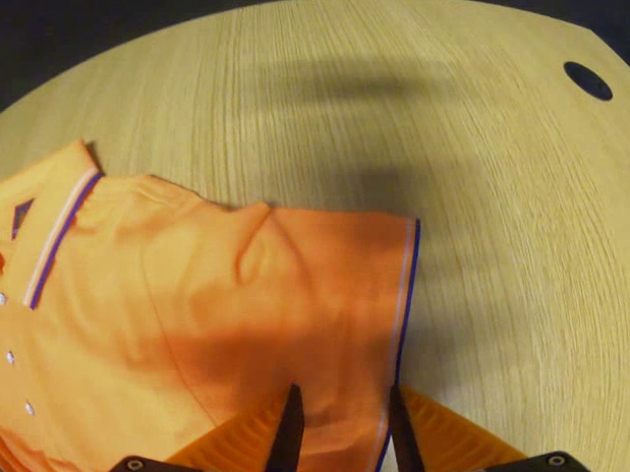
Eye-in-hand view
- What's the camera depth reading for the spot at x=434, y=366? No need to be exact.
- ~5 inches
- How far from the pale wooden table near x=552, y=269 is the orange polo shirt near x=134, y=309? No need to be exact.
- ~8 inches
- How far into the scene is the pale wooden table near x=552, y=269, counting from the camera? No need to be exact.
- ~5 inches
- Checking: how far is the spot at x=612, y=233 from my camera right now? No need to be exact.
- ~5 inches
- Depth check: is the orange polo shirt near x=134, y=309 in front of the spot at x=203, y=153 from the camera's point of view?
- yep
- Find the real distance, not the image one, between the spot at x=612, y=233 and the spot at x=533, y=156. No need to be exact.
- ~3 inches
